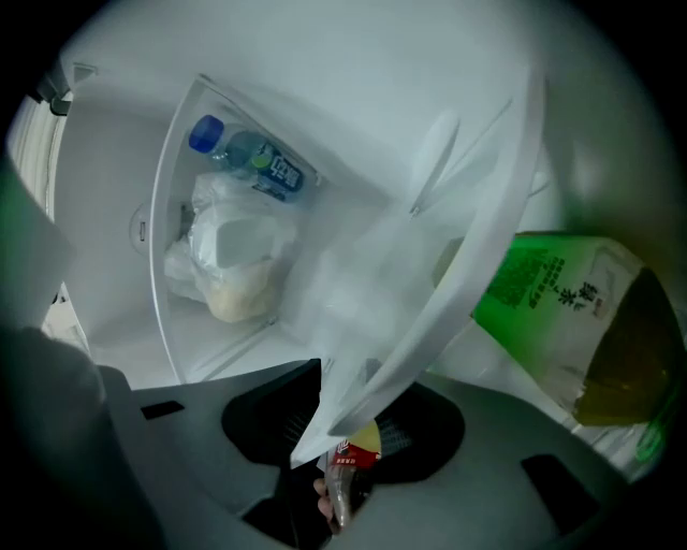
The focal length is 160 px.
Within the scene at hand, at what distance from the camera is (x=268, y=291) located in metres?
0.343

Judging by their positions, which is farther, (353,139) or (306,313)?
(306,313)

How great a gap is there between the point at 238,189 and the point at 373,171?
6.80 inches

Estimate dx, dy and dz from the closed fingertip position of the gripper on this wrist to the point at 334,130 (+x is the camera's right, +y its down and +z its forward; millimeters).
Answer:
(-1, -191, 17)

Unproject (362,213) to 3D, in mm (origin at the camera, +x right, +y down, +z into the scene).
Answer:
(38, -123, 305)

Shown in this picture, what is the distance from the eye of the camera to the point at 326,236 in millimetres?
337

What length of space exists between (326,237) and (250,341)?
0.298 meters

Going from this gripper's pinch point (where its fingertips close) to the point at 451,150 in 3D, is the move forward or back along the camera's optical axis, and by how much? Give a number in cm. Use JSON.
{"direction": "back", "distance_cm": 2.3}

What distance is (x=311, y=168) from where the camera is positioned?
0.261 metres

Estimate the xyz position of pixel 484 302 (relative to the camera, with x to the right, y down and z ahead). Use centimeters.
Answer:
(11.0, 2.0, 10.2)

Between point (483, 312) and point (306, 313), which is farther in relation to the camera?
point (306, 313)

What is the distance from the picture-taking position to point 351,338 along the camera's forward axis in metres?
0.365

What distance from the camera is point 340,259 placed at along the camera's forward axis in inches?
13.27

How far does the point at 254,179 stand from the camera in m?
0.181

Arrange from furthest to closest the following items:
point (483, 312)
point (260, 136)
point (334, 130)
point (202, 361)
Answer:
point (202, 361) → point (260, 136) → point (334, 130) → point (483, 312)

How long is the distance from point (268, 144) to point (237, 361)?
1.265 ft

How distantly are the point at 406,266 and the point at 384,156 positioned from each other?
0.205 m

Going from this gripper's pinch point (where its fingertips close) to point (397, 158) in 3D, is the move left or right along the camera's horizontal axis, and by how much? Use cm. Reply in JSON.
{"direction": "right", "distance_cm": 6.0}

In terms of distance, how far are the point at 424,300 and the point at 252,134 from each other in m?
0.375

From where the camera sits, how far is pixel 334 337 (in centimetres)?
37.8

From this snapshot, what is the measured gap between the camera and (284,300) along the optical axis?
40.3 centimetres

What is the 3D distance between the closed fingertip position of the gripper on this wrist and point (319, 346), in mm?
322

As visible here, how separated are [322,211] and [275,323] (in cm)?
32.0

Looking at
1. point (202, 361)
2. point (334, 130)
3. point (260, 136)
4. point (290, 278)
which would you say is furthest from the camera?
point (290, 278)

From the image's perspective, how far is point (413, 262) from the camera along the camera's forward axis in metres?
0.292

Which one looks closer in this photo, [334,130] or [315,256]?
[334,130]

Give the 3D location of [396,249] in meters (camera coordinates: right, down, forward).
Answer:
(0.102, -0.050, 0.298)
